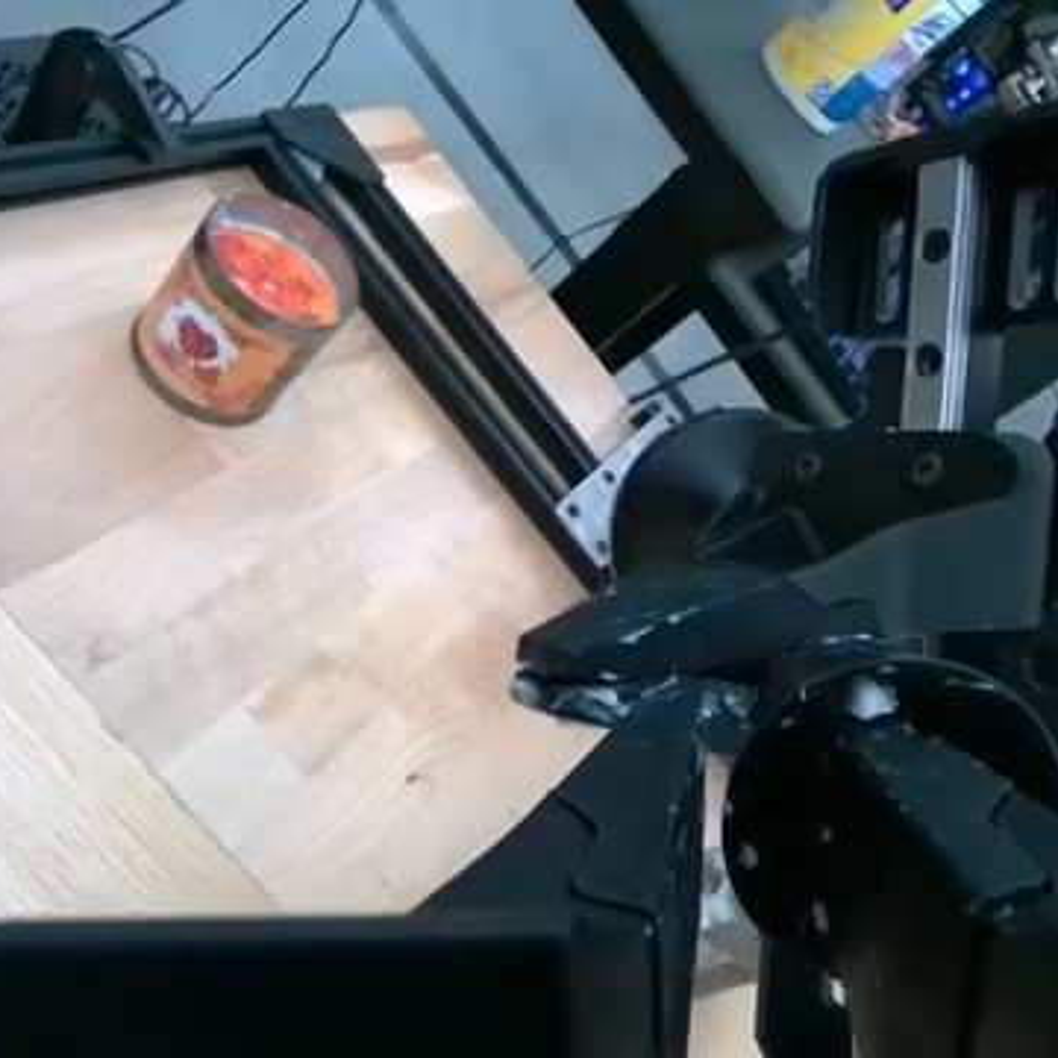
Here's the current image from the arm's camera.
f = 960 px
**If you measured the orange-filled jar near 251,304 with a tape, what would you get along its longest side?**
Approximately 11.3 cm.

